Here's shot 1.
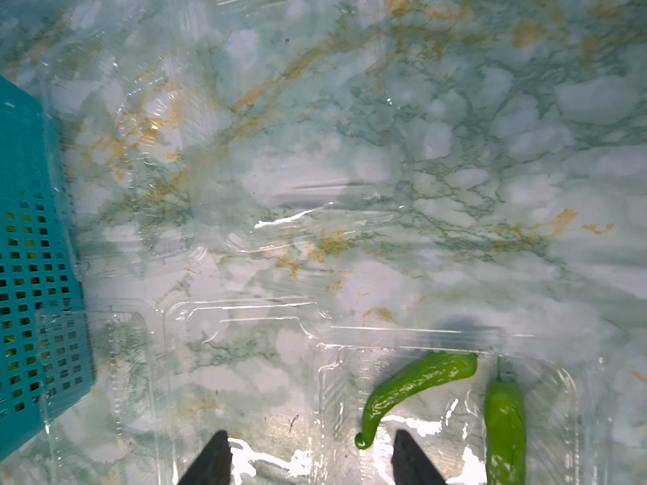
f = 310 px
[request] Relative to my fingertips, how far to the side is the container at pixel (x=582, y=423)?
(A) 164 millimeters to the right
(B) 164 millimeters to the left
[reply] A
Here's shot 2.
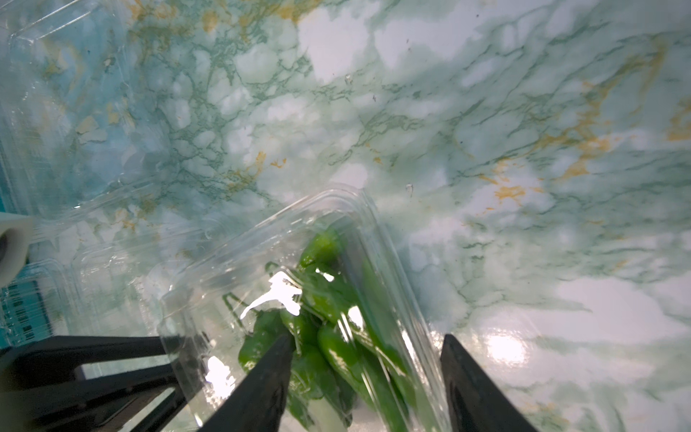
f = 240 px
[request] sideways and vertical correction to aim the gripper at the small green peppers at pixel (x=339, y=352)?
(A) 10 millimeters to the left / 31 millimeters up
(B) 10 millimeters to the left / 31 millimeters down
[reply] B
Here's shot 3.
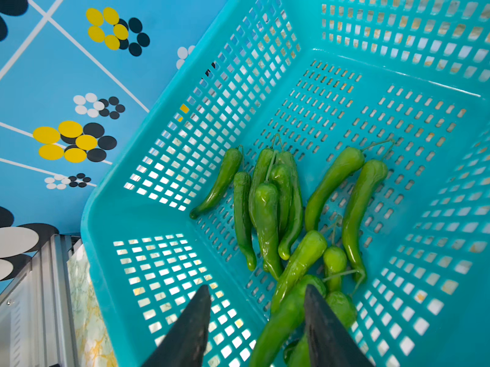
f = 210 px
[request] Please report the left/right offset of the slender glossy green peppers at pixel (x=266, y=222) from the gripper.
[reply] 16 millimeters to the right
